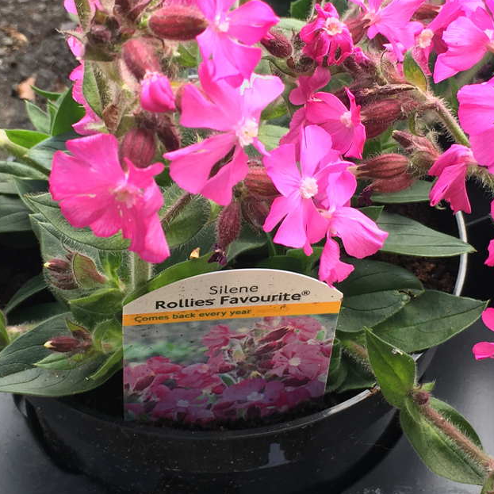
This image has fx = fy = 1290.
<question>what length is the pink flower located at [227, 135]
Give it in inches. Tell me briefly.</question>
<answer>My estimate is 1.4 in.</answer>
